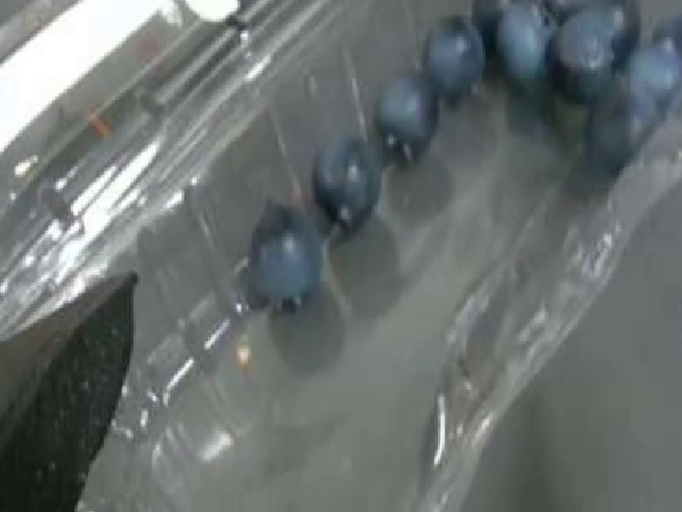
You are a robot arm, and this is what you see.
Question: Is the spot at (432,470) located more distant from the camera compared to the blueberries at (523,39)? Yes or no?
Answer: no

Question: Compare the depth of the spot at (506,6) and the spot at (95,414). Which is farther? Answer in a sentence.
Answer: The spot at (506,6) is the farther one.

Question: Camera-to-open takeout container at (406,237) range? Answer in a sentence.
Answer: The camera is 0.197 metres from the open takeout container at (406,237).

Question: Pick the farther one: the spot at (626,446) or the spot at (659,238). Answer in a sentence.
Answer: The spot at (659,238) is further away.

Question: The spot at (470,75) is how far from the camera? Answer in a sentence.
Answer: Its depth is about 0.213 metres.

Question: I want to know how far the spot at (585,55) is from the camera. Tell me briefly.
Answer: 0.197 metres from the camera.

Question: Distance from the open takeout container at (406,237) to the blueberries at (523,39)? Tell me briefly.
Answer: About 0.060 metres apart.

